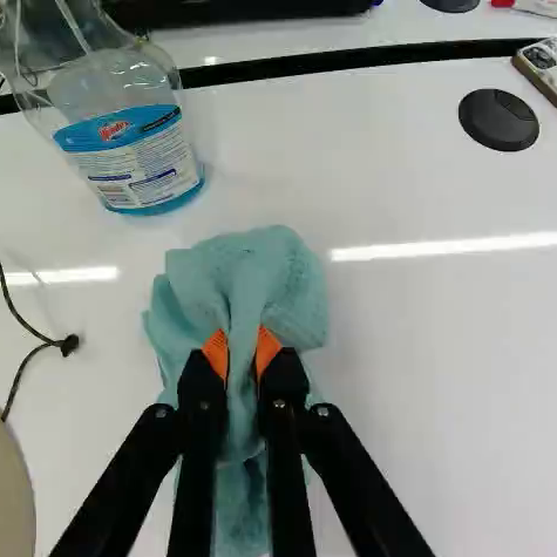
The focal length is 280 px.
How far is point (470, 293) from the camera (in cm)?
26.0
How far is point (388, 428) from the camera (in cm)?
23.3
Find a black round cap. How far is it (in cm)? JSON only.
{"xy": [500, 120], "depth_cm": 30.6}
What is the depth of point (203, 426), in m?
0.113
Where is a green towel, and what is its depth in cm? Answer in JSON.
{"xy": [250, 282], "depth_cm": 15.4}
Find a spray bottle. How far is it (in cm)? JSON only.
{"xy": [135, 151], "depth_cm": 21.8}
